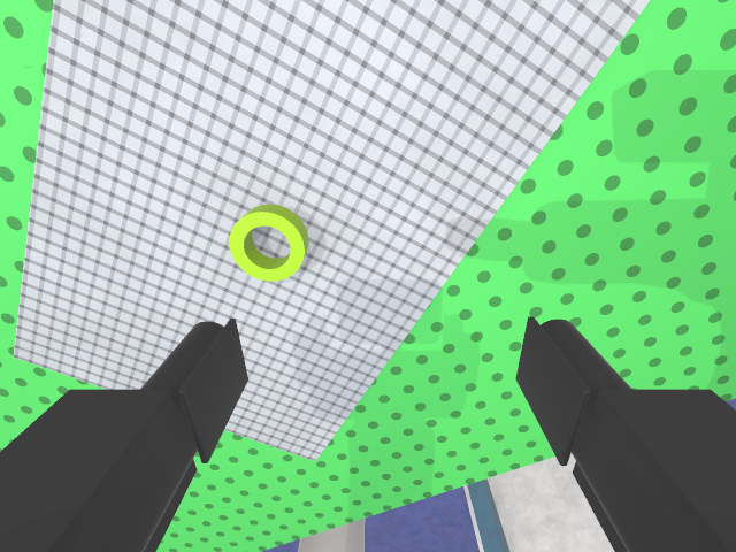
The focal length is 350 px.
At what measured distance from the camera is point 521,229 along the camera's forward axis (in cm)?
25.7

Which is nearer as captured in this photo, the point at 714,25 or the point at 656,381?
the point at 714,25

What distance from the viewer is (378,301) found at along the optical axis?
0.927 feet

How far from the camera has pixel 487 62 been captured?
0.684 feet

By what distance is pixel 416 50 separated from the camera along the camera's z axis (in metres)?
0.206

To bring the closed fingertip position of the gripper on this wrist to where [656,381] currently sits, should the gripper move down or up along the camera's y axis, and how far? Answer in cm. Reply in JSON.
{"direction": "down", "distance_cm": 7.4}

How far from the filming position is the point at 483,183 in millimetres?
240

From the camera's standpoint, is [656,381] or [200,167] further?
[656,381]

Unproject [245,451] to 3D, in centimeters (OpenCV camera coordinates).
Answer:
(-12.8, 18.4, 36.7)

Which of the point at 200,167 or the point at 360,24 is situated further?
the point at 200,167

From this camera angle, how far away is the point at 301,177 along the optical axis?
239mm

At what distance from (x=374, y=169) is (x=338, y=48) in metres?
0.072

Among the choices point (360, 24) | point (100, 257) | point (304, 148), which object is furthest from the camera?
point (100, 257)

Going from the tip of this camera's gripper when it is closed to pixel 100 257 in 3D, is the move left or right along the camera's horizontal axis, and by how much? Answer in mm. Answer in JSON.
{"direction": "left", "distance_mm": 206}

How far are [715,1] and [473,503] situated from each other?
5.418 feet

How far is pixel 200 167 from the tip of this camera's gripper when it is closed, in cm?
19.6

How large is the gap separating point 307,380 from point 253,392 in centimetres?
5.4

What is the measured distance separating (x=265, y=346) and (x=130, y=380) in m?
0.133

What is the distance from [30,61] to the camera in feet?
0.690

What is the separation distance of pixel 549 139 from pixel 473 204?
0.061 m

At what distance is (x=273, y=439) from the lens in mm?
356

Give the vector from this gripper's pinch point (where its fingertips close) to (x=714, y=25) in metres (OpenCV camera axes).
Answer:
(0.196, -0.167, 0.092)

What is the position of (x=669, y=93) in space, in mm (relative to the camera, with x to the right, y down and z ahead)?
(188, -113, 218)

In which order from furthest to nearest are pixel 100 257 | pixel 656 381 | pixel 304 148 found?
pixel 656 381 > pixel 100 257 > pixel 304 148

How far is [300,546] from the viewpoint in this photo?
460 mm

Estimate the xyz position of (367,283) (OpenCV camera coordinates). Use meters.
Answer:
(0.000, 0.006, 0.275)

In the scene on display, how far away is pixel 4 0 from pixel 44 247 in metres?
0.153
